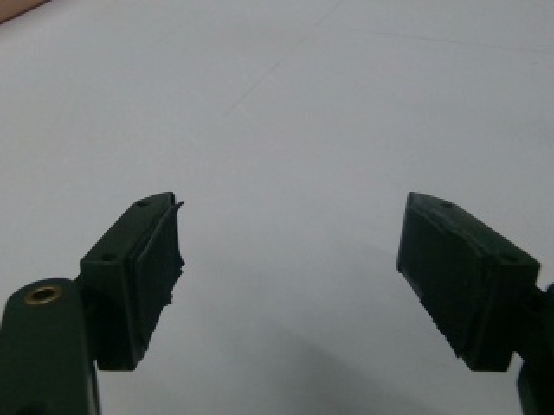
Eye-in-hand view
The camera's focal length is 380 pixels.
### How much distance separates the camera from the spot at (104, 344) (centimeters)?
7.0 centimeters

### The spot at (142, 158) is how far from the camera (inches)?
8.3 inches

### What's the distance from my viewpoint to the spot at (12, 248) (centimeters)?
17.4 centimeters

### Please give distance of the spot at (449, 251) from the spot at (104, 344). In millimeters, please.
72 millimeters

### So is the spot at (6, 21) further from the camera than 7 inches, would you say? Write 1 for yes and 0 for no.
1

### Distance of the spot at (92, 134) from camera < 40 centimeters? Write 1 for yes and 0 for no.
1

